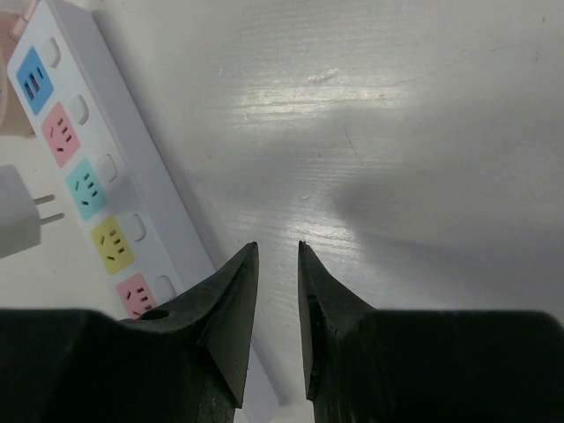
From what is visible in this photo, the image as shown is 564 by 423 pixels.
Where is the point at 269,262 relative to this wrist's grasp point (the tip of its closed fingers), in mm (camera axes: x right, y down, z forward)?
(-7, 12, 56)

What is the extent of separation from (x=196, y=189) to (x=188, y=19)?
0.100 meters

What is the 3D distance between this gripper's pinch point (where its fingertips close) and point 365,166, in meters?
0.060

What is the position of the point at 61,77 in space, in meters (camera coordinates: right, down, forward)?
(-0.145, -0.084, 0.218)

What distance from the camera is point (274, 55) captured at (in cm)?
17.9

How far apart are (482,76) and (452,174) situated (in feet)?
0.134

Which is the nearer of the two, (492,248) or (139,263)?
(492,248)

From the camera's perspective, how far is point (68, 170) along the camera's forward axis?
0.235 m

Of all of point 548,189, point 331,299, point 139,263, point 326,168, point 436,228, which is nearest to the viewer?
point 331,299

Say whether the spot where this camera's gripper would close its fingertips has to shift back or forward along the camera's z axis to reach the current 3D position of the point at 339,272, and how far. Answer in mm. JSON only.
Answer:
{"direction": "forward", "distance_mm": 35}

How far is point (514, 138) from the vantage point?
0.447 ft

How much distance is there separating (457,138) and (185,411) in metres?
0.139

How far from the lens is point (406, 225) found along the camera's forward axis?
163mm

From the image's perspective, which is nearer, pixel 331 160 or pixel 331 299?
pixel 331 299

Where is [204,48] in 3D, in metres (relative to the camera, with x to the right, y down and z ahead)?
(-0.049, -0.093, 0.199)

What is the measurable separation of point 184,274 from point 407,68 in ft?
0.526

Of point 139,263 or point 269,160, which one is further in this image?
point 139,263

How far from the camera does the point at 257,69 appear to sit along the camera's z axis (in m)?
0.185

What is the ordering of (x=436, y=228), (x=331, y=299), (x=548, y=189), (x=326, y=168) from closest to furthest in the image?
(x=331, y=299)
(x=548, y=189)
(x=436, y=228)
(x=326, y=168)

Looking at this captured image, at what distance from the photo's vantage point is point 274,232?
199mm

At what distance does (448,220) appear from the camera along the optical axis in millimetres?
154

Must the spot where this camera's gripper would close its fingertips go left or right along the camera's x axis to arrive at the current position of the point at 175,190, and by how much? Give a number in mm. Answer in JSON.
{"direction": "left", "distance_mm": 69}

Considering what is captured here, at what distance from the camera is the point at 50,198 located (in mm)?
306

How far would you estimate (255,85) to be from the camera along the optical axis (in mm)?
187

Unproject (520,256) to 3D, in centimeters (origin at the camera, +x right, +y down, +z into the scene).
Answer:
(9.6, 1.9, 14.3)

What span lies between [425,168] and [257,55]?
0.104 meters

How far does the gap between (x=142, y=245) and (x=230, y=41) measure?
13.0 centimetres
